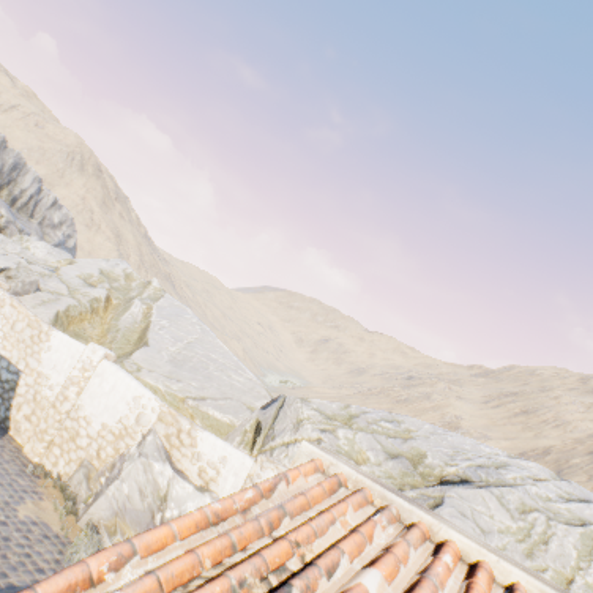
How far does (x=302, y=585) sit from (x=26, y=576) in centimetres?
878

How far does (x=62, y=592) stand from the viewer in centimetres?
190

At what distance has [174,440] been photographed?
12.2m

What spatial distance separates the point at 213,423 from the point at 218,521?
44.0ft

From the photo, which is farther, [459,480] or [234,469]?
[459,480]

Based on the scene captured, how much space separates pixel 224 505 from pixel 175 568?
52 centimetres

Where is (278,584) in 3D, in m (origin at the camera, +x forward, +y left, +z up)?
(2.32, 0.08, -1.24)

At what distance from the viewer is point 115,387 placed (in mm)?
13544

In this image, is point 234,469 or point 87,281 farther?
point 87,281

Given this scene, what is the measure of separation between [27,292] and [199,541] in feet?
70.4

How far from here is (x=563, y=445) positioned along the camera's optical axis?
196 ft

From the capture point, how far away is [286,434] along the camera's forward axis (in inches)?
510

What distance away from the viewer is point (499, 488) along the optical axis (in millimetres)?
12538

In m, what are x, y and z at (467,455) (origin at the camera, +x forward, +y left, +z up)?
(14.73, -4.87, -4.43)

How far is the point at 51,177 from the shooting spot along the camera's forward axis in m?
78.8

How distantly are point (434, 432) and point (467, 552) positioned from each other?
1379cm

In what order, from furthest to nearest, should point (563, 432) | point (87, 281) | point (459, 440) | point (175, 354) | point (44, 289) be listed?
point (563, 432)
point (87, 281)
point (44, 289)
point (175, 354)
point (459, 440)

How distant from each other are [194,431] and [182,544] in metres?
10.0

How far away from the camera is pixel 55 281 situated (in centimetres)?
2438

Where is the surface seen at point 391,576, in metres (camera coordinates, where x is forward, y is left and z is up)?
(2.57, -0.46, -1.34)

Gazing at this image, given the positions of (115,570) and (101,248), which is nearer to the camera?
(115,570)

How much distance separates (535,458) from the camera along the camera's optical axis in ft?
188

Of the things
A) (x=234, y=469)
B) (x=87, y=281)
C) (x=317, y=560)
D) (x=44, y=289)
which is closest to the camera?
(x=317, y=560)
